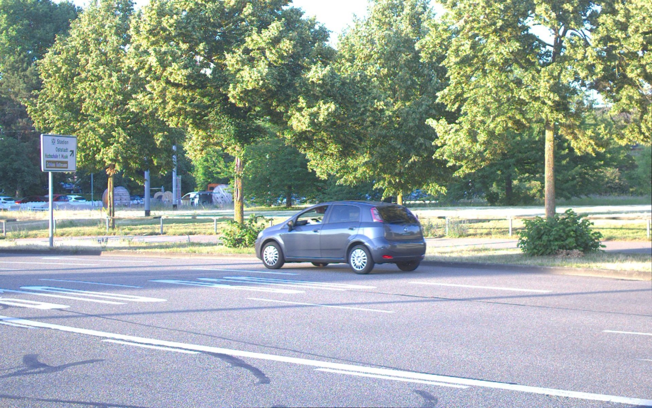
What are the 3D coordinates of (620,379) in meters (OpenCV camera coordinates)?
(2.51, 1.51, 9.84)

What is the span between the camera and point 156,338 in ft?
40.6

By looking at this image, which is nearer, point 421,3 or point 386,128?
point 386,128

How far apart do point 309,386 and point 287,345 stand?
2.52 metres

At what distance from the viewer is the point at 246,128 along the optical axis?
33.4 m

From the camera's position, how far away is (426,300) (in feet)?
57.6

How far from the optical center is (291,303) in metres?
16.7

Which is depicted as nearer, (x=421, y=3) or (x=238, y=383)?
(x=238, y=383)

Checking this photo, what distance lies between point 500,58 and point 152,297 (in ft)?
44.9

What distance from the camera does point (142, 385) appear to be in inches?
368

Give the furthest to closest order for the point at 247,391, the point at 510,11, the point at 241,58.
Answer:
1. the point at 241,58
2. the point at 510,11
3. the point at 247,391

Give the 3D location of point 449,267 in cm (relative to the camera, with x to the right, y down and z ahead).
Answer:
(276, 147, 2553)

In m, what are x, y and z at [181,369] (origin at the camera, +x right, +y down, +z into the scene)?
(-1.25, 1.47, 10.22)

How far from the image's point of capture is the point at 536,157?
63148 millimetres

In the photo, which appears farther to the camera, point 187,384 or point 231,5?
point 231,5

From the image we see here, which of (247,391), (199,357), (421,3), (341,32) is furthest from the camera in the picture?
(421,3)

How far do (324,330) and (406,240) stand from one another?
9664 mm

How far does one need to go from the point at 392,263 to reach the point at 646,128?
290 inches

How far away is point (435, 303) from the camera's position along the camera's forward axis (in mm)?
16865

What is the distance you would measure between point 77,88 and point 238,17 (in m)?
14.0

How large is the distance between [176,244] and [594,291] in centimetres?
1942

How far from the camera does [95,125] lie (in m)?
44.4

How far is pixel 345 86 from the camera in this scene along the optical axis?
32.4 metres
